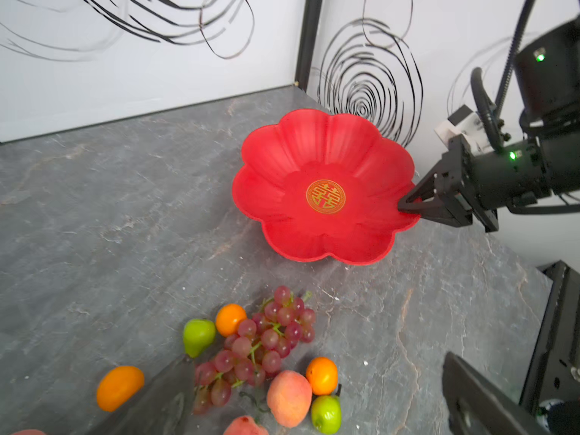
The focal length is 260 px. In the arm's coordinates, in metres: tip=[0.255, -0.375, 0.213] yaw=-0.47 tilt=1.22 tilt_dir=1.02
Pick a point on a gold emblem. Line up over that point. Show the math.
Gold emblem: at (326, 196)
Where the gripper would land: (267, 430)
Offset right in the picture ≈ 0.049 m
Offset up in the picture ≈ 0.259 m
Picture right, in the arm's axes = (cos(yaw), sin(yaw)) = (cos(-0.47), sin(-0.47)) = (0.892, -0.453)
Picture up, in the arm's axes = (-sin(yaw), cos(yaw)) = (0.453, 0.892)
Move = offset right · picture right + offset up · picture up = 0.049 · (0.892, -0.453) + 0.259 · (0.453, 0.892) = (0.161, 0.209) m
Goal = tip + move = (0.255, -0.375) + (0.161, 0.209) = (0.416, -0.166) m
Distance to move = √(0.161² + 0.209²) = 0.264 m
Lined up already (within 0.02 m)? 0.264 ≥ 0.02, so no
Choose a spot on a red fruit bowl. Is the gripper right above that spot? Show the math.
Red fruit bowl: at (311, 145)
Where the gripper would land: (267, 430)
Offset right in the picture ≈ 0.019 m
Offset up in the picture ≈ 0.335 m
Picture right, in the arm's axes = (cos(yaw), sin(yaw)) = (cos(-0.47), sin(-0.47)) = (0.892, -0.453)
Picture up, in the arm's axes = (-sin(yaw), cos(yaw)) = (0.453, 0.892)
Move = offset right · picture right + offset up · picture up = 0.019 · (0.892, -0.453) + 0.335 · (0.453, 0.892) = (0.169, 0.290) m
Goal = tip + move = (0.255, -0.375) + (0.169, 0.290) = (0.424, -0.085) m
Distance to move = √(0.169² + 0.290²) = 0.336 m
Lined up (within 0.02 m)? 0.336 ≥ 0.02, so no
